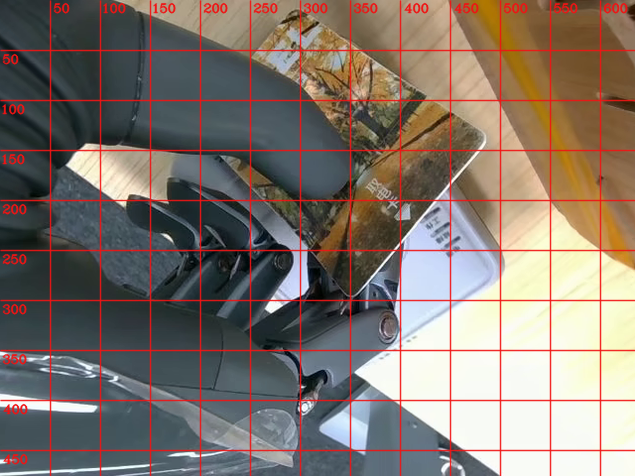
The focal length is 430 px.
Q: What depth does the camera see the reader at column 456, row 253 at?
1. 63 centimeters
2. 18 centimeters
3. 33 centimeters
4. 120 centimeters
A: 2. 18 centimeters
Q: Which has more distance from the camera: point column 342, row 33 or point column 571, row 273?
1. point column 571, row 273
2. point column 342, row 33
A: 1. point column 571, row 273
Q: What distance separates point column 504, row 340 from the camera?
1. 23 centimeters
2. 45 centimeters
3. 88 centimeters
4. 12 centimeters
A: 1. 23 centimeters
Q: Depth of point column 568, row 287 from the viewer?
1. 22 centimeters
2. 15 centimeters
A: 1. 22 centimeters
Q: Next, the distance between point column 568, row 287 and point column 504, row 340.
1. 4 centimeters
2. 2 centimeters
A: 1. 4 centimeters
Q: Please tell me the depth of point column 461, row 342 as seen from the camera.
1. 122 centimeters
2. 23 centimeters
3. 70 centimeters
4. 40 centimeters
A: 2. 23 centimeters
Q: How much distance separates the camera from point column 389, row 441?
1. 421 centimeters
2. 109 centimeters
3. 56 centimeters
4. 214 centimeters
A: 2. 109 centimeters
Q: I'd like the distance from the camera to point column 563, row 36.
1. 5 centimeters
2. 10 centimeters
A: 2. 10 centimeters
